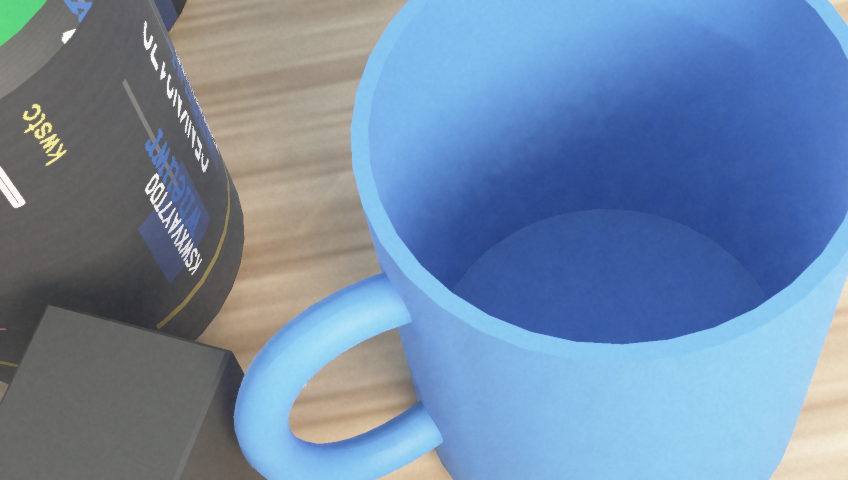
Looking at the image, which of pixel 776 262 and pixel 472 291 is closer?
pixel 776 262

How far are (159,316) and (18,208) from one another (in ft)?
0.205

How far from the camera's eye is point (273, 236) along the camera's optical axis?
0.359 meters

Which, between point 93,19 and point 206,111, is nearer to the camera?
point 93,19

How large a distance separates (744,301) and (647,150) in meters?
0.044

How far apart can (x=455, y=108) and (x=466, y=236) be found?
5.1 centimetres

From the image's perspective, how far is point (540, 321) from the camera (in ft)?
1.102

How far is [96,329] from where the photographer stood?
27.0 cm

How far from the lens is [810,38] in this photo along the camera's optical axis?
251 millimetres

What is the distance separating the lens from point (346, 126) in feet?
1.221

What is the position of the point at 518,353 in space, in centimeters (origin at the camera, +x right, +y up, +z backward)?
(1.5, -1.8, -22.3)

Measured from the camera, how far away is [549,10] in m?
0.277

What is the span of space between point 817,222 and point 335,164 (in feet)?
0.440

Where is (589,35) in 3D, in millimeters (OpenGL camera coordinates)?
(33, 41, -286)

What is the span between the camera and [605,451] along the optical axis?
0.253 metres

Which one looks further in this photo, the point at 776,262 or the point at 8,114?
the point at 776,262

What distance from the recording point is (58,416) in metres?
0.262
